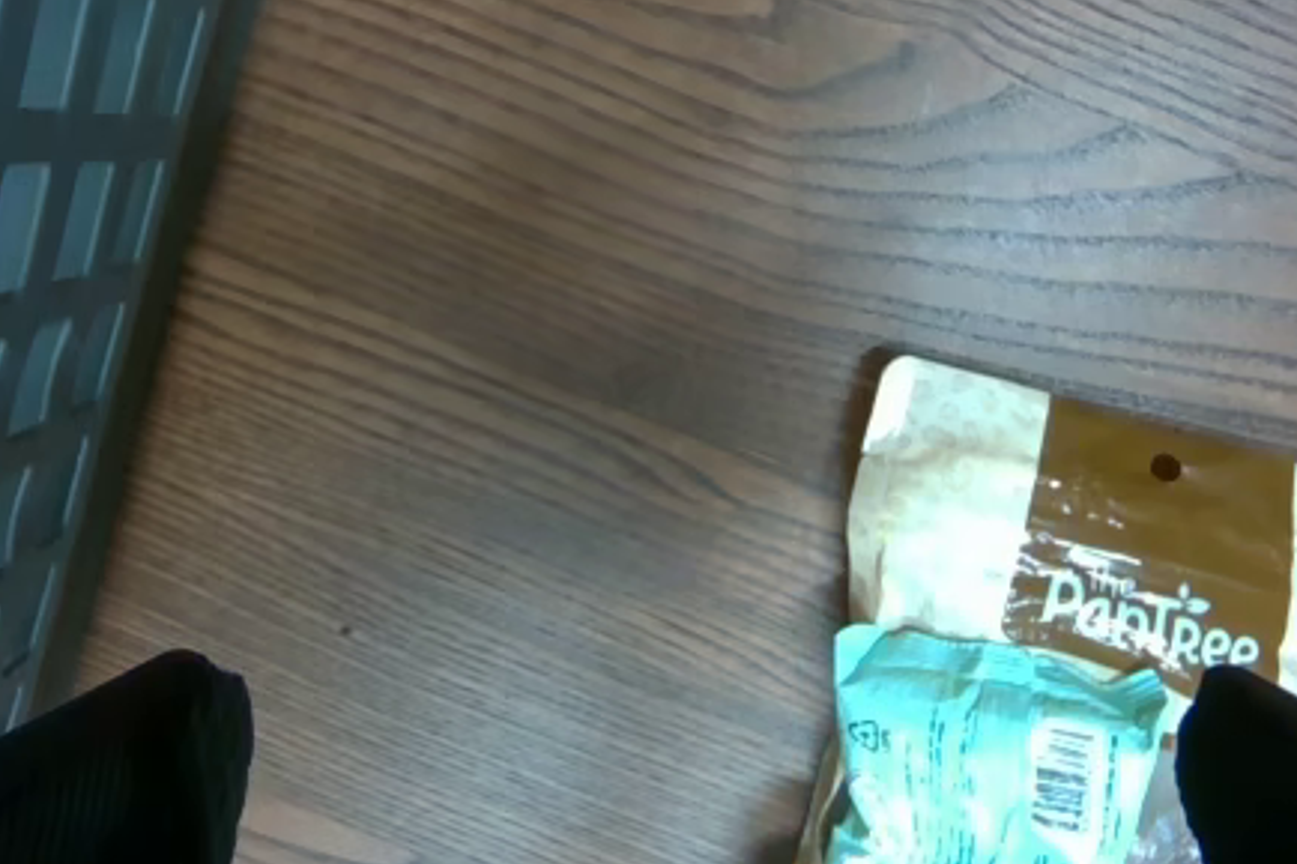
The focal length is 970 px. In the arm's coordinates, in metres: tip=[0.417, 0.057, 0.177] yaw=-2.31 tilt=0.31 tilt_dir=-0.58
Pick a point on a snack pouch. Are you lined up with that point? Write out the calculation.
Snack pouch: pixel (999, 748)
Spot straight below the gripper: (731, 389)
Error right in the picture ≈ 0.067 m
Error up in the picture ≈ -0.080 m
Picture right, in the arm's axes = (cos(yaw), sin(yaw)) = (cos(-2.31), sin(-2.31)) = (-0.674, -0.739)
Picture up, in the arm's axes = (-sin(yaw), cos(yaw)) = (0.739, -0.674)
Move = error right × picture right + error up × picture up = 0.067 × (-0.674, -0.739) + (-0.080) × (0.739, -0.674) = (-0.104, 0.004) m
New position = tip + move = (0.417, 0.057) + (-0.104, 0.004) = (0.313, 0.061) m
Length of the move = √((-0.104)² + 0.004²) = 0.104 m
Lined up (within 0.02 m)? 0.104 ≥ 0.02, so no
